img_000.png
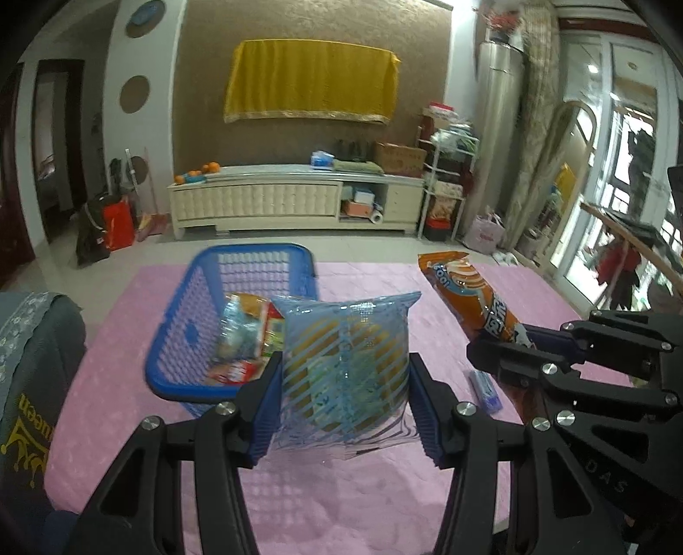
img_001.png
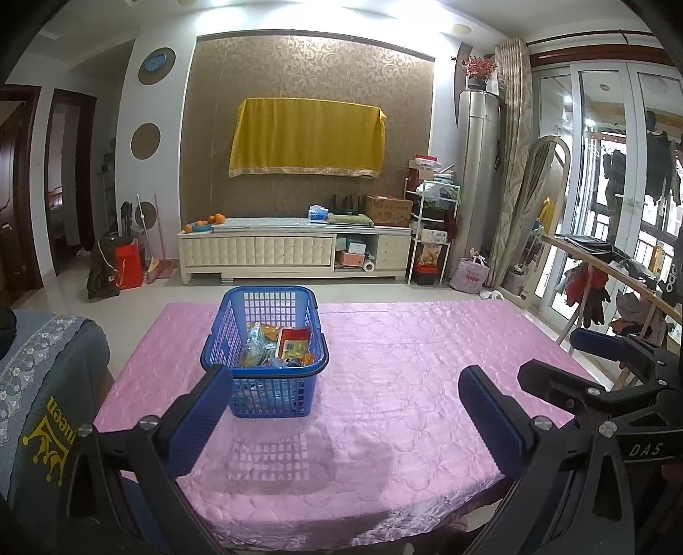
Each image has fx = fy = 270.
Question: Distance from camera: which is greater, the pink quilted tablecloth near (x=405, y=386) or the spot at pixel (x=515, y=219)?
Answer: spot at pixel (x=515, y=219)

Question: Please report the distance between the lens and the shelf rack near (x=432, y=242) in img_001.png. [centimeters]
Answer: 188

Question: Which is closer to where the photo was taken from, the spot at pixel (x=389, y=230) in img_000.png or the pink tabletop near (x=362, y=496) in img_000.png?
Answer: pink tabletop near (x=362, y=496) in img_000.png

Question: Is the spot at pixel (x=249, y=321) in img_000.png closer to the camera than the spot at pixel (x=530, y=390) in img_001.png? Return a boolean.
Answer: False

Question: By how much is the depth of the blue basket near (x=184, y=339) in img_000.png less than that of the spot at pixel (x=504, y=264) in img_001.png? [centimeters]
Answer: 171

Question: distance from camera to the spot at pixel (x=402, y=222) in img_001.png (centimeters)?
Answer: 191

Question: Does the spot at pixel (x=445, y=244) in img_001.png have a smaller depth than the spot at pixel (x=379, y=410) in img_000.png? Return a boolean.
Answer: False

